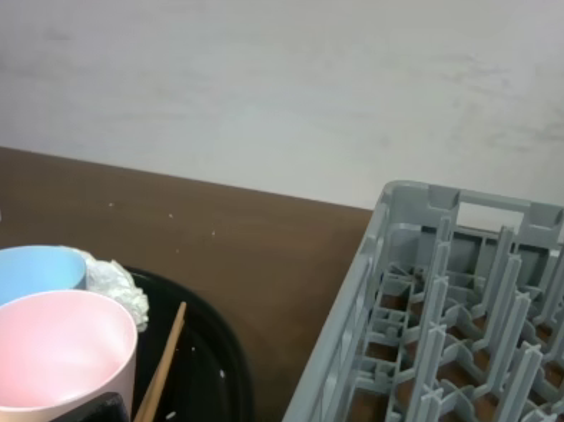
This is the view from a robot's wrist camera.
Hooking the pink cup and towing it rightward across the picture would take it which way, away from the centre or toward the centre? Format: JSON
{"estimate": "toward the centre"}
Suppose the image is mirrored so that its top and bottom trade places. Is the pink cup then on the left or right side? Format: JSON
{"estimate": "left"}
